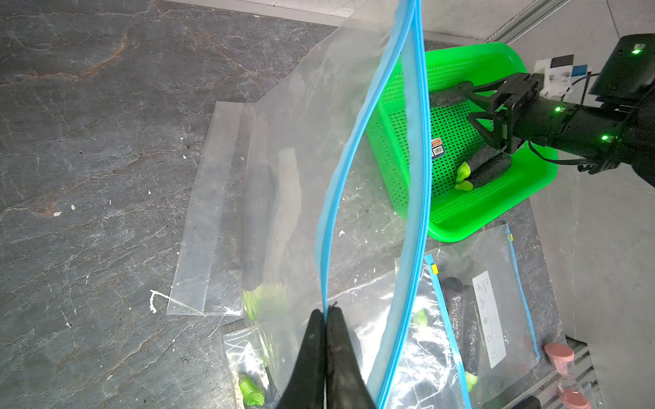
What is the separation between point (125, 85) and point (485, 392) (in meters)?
0.702

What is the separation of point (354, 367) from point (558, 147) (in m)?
0.414

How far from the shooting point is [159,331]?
0.267 m

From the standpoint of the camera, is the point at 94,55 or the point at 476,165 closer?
the point at 94,55

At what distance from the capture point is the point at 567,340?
56.0cm

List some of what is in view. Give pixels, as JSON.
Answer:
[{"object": "clear zip-top bag", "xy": [301, 169]}]

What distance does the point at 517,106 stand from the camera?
331 millimetres

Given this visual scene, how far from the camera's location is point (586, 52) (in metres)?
0.486

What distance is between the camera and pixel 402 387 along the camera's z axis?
1.122 ft

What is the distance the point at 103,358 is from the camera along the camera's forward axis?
9.74 inches

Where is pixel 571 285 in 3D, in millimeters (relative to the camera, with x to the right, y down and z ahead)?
(594, 205, 554)

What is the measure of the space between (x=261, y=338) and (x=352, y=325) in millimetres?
131

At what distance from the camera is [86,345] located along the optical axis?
245mm

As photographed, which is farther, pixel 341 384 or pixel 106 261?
pixel 106 261

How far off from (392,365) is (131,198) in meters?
0.329

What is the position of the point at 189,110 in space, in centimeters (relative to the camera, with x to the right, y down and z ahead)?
(-18.9, -11.0, 31.5)

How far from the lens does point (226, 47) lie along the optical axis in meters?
0.347

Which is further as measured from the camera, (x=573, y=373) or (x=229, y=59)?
(x=573, y=373)
